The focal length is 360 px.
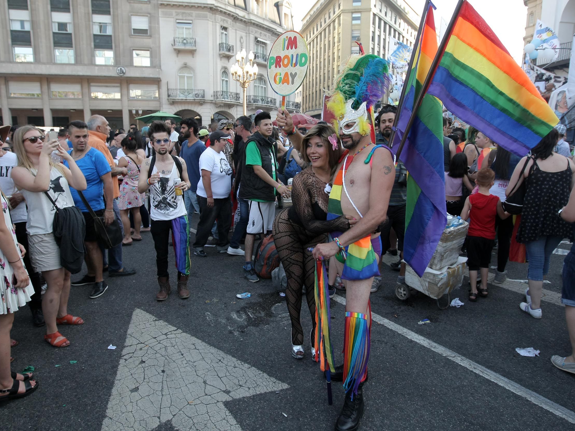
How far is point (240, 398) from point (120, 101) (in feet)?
125

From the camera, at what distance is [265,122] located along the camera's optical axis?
473 centimetres

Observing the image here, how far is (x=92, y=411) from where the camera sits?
2397 mm

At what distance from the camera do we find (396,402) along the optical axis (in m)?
2.49

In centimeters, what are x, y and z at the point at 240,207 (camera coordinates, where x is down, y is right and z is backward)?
(-12, -72, -545)

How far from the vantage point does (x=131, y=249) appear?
6142 millimetres

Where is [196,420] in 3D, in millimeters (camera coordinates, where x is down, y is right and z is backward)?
(1337, -592, -2331)

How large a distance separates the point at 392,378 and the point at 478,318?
1.62 m

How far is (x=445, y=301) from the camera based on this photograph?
397cm

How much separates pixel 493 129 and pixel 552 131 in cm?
206

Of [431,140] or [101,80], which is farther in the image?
[101,80]

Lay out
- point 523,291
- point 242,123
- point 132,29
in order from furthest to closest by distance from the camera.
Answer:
1. point 132,29
2. point 242,123
3. point 523,291

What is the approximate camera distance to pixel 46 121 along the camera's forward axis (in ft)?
109

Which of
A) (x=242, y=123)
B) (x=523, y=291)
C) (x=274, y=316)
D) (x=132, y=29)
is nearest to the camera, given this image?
(x=274, y=316)

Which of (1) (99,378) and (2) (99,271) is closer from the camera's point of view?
(1) (99,378)

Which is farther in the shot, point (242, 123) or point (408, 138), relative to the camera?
point (242, 123)

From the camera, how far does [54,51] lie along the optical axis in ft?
107

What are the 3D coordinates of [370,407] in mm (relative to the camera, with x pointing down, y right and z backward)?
(1311, 565, -2445)

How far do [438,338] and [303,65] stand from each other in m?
3.07

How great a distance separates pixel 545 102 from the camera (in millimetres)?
2047

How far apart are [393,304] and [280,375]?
1820 millimetres

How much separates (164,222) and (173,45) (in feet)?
118

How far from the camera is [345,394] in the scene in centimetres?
247
